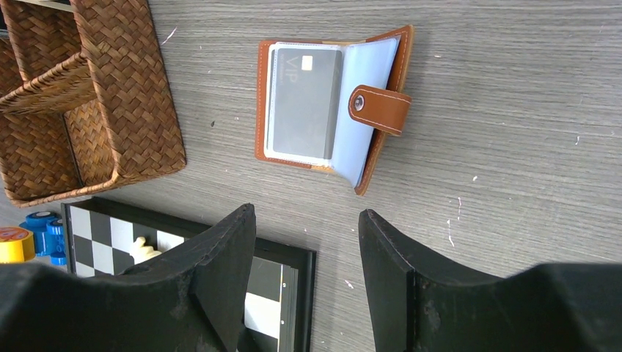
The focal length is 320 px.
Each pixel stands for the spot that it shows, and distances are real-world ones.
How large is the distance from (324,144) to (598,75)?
18.3 cm

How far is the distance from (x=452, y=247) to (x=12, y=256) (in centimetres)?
50.1

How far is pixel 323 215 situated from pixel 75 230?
30.6cm

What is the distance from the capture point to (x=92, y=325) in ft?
0.142

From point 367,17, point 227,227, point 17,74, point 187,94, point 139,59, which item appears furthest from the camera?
point 17,74

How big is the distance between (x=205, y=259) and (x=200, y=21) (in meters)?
0.284

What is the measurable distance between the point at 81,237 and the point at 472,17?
45.2 cm

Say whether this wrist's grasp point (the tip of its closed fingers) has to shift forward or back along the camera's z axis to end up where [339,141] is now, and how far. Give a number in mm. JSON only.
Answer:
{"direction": "forward", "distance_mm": 94}

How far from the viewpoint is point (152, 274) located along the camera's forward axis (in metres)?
0.068

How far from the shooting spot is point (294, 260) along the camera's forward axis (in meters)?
0.269

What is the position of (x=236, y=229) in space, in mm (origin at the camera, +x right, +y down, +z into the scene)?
(-27, 18, 111)

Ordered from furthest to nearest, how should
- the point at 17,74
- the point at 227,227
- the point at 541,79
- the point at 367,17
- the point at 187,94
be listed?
1. the point at 17,74
2. the point at 187,94
3. the point at 367,17
4. the point at 541,79
5. the point at 227,227

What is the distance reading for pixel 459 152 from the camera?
229 millimetres

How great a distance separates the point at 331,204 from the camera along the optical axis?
10.87 inches

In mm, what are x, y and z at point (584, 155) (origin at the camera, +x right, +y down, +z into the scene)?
(173, -14, 200)

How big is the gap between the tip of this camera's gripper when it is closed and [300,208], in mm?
140

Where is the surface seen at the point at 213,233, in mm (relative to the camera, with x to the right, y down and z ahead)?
(-33, 19, 105)

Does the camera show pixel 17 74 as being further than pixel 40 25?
Yes

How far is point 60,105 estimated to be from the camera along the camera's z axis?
14.46 inches

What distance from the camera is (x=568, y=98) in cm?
19.9

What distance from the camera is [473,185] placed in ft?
0.750

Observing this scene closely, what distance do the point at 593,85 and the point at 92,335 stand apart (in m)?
0.264

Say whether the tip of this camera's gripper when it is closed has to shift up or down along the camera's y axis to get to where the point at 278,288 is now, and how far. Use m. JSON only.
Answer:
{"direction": "down", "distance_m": 0.077}

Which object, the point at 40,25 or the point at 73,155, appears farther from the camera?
the point at 73,155

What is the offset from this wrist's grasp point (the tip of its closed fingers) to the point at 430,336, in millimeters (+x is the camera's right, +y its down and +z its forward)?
(27, 15, -86)

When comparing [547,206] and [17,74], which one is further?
[17,74]

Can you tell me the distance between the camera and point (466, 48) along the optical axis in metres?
0.216
